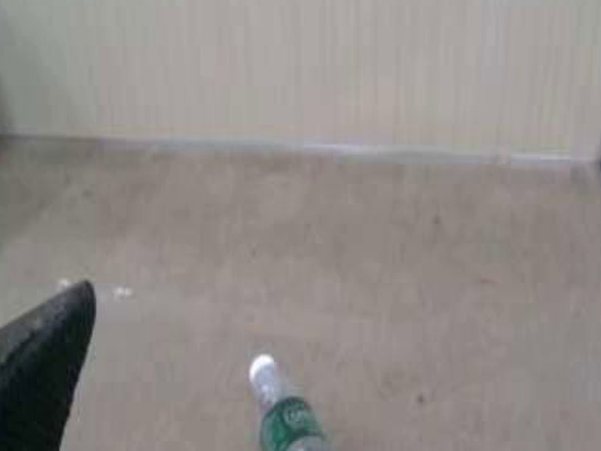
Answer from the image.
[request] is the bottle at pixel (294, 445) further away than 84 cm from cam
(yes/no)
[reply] No
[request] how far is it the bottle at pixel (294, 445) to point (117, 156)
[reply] I get 80.3 cm.
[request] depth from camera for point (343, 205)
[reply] Roughly 99.6 cm.
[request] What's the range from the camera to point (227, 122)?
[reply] I'd estimate 120.5 cm.
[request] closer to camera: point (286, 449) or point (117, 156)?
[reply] Point (286, 449) is the nearer one.
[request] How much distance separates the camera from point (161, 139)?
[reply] That's 124.7 cm.
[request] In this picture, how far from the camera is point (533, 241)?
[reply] 87.5 cm from the camera.
